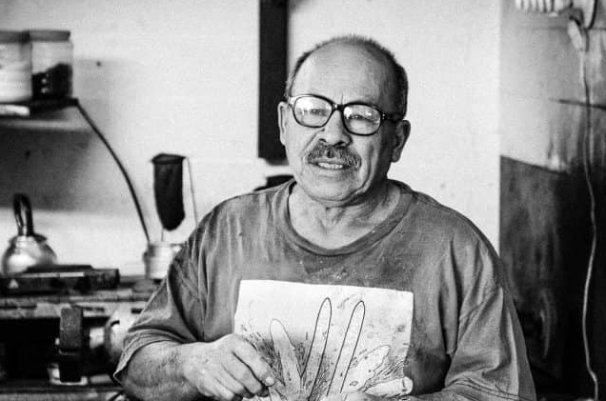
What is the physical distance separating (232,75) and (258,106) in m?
0.14

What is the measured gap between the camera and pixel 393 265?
228 cm

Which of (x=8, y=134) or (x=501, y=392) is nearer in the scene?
(x=501, y=392)

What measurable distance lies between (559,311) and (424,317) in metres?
1.60

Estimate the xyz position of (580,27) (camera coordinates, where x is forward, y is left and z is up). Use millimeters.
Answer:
(3475, -780, 487)

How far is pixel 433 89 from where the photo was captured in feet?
14.3

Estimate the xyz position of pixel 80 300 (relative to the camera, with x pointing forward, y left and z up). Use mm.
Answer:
(3835, 687, -309)

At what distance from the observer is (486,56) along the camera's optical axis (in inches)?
172

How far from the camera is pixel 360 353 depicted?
7.37 feet

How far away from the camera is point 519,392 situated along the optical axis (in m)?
2.18

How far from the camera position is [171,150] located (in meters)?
4.37

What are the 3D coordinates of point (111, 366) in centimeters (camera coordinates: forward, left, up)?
(387, 60, -52)

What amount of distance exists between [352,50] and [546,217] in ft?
5.52

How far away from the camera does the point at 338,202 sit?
2.30 meters

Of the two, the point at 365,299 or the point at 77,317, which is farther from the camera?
the point at 77,317

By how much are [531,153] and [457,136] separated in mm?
438

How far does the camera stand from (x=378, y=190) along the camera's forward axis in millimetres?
2364

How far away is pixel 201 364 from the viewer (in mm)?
2146

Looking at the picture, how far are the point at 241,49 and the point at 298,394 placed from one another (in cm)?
226

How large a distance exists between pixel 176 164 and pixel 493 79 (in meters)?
1.17

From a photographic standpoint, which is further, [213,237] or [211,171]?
[211,171]
